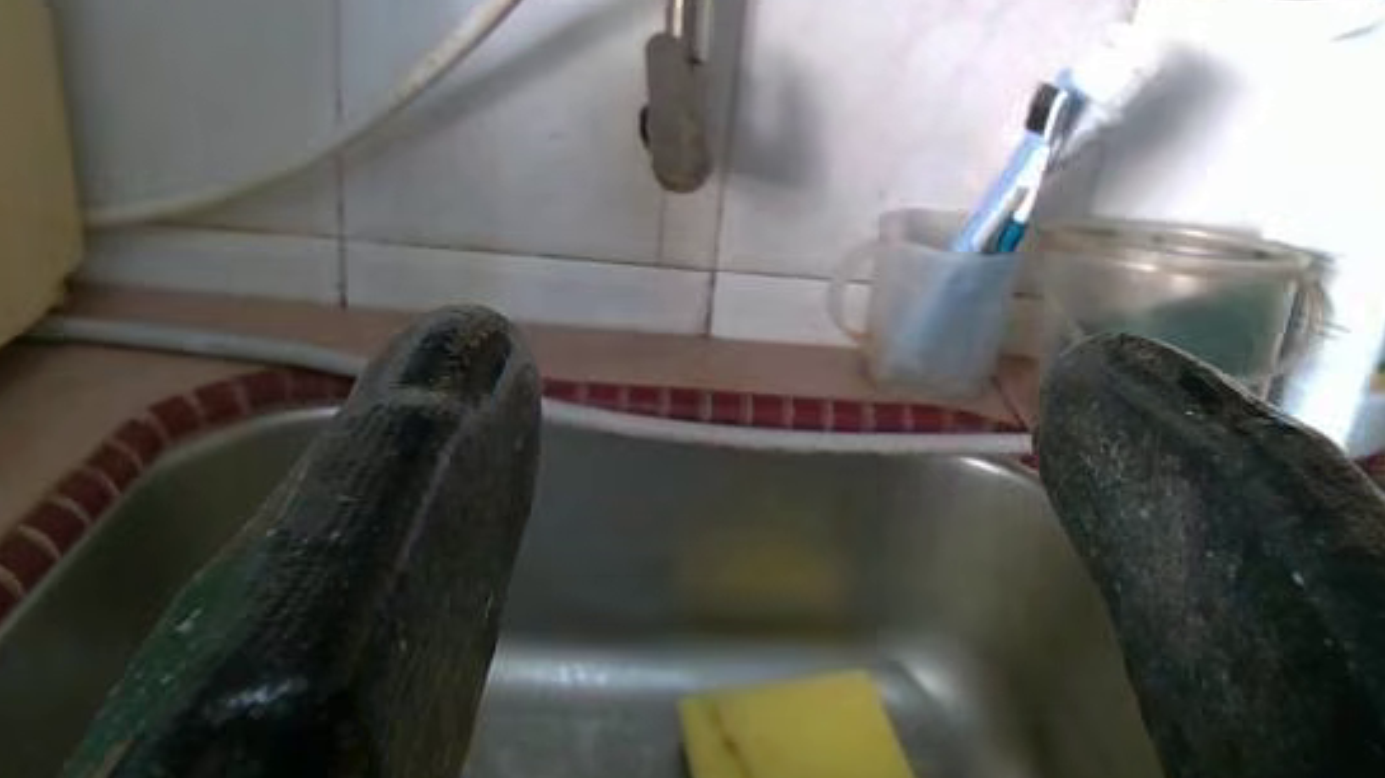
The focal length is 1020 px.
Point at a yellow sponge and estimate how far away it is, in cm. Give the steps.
Pixel: (796, 758)
Edge pixels: (688, 776), (904, 745)
Size in pixels = sqrt((904 - 688)**2 + (776 - 745)**2) = 218 px
True size ~ 10.0 cm
Depth = focal length * true size / size in pixels = 1020 * 10.0 / 218 = 46.8 cm
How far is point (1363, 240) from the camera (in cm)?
45.5
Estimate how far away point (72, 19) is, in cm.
46.9
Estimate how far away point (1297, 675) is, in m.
0.064
